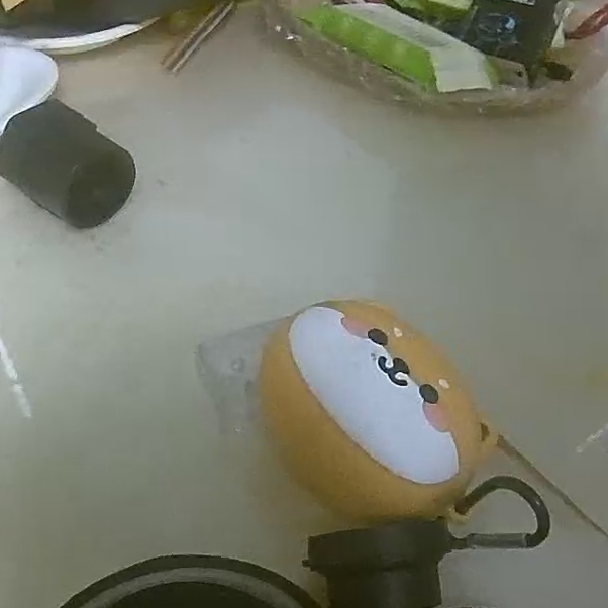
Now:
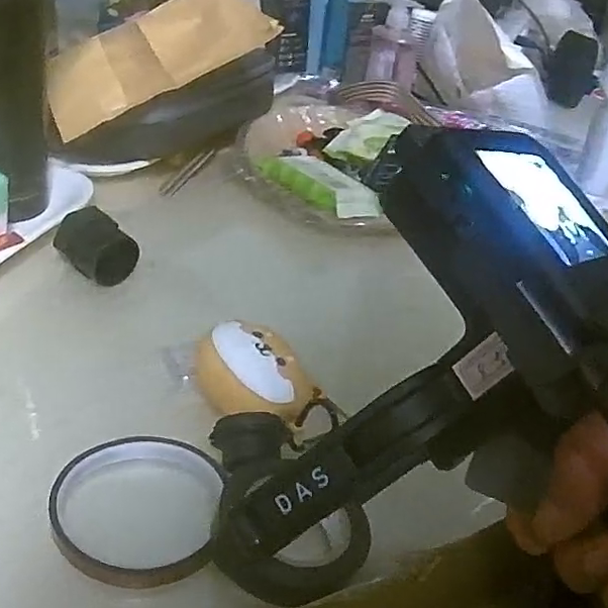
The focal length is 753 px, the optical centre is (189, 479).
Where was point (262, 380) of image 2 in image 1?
[395, 435]
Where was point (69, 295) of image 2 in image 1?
[30, 248]
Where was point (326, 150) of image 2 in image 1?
out of view
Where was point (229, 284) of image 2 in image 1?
[288, 206]
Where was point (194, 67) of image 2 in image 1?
out of view
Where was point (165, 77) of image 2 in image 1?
out of view
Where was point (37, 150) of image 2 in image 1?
out of view
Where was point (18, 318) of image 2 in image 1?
out of view
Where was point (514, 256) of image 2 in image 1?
out of view
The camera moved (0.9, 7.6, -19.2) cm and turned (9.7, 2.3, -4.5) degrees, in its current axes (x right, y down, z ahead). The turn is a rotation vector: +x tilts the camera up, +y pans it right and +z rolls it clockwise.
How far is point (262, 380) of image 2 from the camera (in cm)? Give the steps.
Match in image 1: (395, 435)
Lens distortion: small
Corrected for the turn = (395, 435) rotated by (-9.7, -2.3, 4.5) degrees = (362, 578)
Shift in y = 578 - 380 = 198 px
Pixels from centre = 578 - 479 = 99 px
Depth = (focal length * move down - pixels from centre * move ahead) / shift = (753 * 7.6 - 99 * (-19.2)) / 198 = (5722.8 - (-1900.8)) / 198 = 7623.6 / 198 = 38.5 cm
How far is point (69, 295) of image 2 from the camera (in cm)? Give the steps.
Match in image 1: (30, 248)
Lens distortion: too large to triangulate
Depth by eye ~ 49.5 cm
